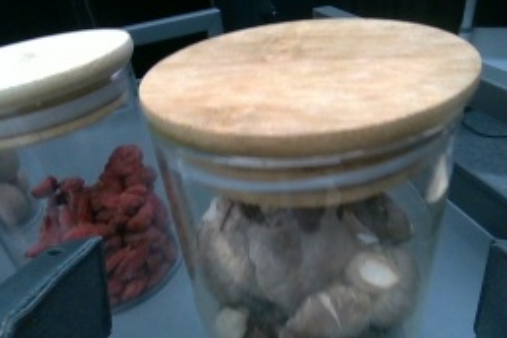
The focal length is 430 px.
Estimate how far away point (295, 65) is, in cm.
8.5
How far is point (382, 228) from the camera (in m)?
0.079
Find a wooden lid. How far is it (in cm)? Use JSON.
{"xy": [309, 87], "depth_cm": 7.5}
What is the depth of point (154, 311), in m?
0.157
